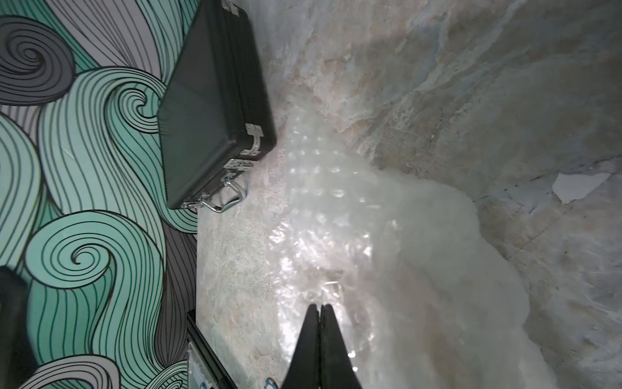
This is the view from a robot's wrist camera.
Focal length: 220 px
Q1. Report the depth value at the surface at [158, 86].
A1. around 478mm

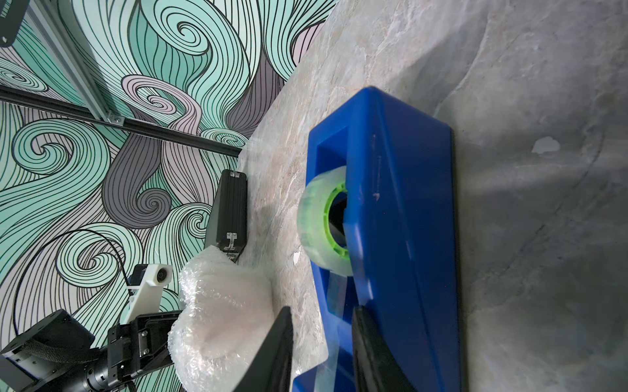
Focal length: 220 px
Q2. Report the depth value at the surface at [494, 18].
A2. around 127mm

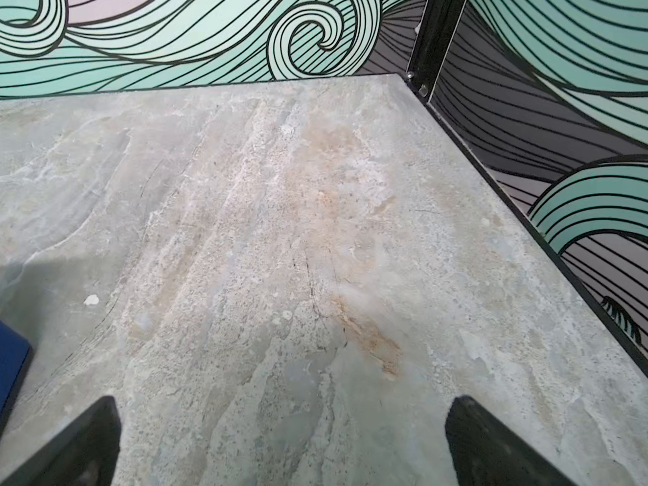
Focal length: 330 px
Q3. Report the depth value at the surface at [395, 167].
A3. around 339mm

